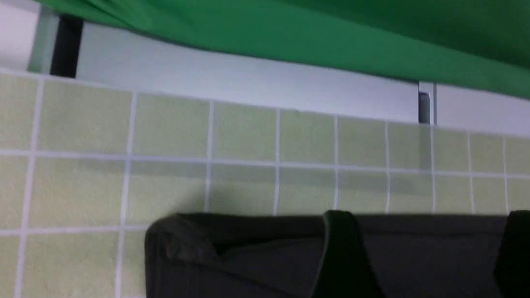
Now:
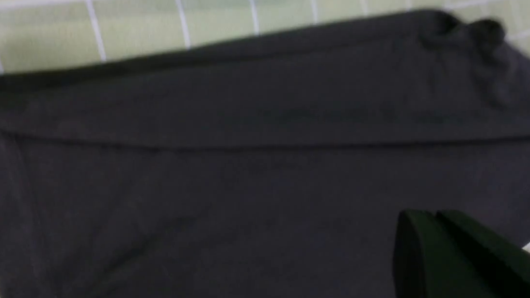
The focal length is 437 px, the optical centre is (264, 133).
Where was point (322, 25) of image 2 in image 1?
[437, 216]
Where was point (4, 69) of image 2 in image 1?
[209, 209]
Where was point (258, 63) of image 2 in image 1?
[384, 239]
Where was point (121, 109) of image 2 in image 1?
[278, 258]
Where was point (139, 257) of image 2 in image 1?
out of view
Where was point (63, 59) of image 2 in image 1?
[250, 209]
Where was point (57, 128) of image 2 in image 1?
[232, 264]
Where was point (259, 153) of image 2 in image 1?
out of view
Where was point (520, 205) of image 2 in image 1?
out of view
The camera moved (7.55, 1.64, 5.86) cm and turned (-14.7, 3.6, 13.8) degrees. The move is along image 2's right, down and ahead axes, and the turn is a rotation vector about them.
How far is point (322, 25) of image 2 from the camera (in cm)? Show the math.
In image 1: (437, 216)
Lens distortion: small
Corrected for the turn = (437, 216) rotated by (14.7, -3.6, -13.8) degrees = (407, 64)
Shift in x = 407 - 322 = 85 px
Pixels from centre = 407 - 264 = 143 px
Depth = (focal length * move right - pixels from centre * move ahead) / shift = (437 * 7.55 - 143 * 5.86) / 85 = (3299.35 - 837.98) / 85 = 2461.37 / 85 = 29.0 cm
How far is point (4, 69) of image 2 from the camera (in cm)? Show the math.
In image 1: (209, 209)
Lens distortion: small
Corrected for the turn = (209, 209) rotated by (14.7, -3.6, -13.8) degrees = (188, 111)
Shift in x = 188 - 4 = 184 px
Pixels from centre = 188 - 264 = -76 px
Depth = (focal length * move right - pixels from centre * move ahead) / shift = (437 * 7.55 - (-76) * 5.86) / 184 = (3299.35 - (-445.36)) / 184 = 3744.71 / 184 = 20.4 cm
